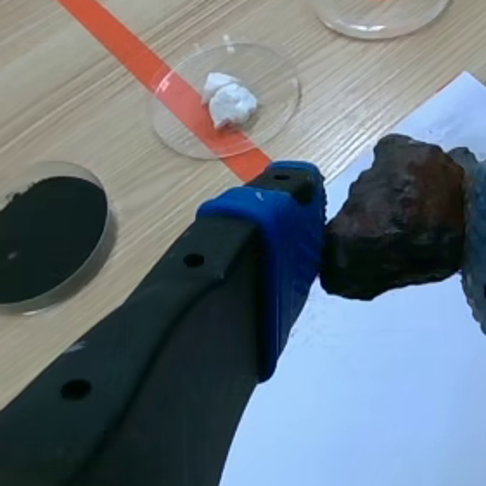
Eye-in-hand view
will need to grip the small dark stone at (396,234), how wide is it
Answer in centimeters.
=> 2.6 cm
